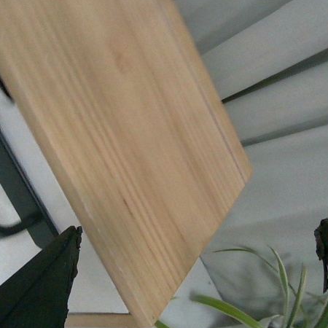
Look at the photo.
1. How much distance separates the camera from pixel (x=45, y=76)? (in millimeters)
158 millimeters
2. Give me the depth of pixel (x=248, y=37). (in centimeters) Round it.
35 centimeters
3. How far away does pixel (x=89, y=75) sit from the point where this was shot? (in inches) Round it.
7 inches
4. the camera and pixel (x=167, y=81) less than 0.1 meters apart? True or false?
false
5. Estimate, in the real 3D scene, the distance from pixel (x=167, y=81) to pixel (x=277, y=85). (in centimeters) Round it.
17 centimeters
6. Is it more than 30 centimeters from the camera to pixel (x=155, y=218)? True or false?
false
